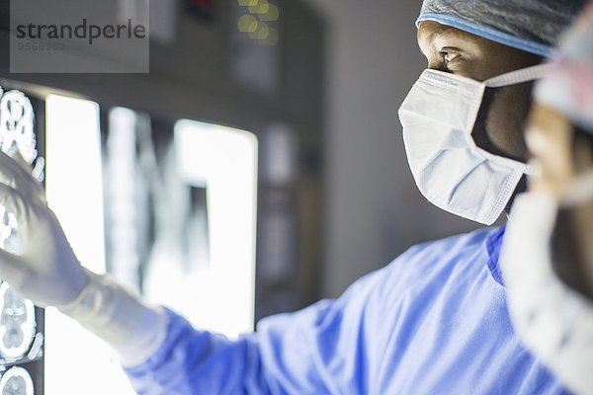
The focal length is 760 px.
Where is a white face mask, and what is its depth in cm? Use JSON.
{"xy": [455, 144], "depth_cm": 67.8}
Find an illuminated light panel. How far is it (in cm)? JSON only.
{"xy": [225, 226], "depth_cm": 106.2}
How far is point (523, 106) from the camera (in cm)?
64.9
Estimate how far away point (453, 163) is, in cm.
68.7
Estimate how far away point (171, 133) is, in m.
0.910
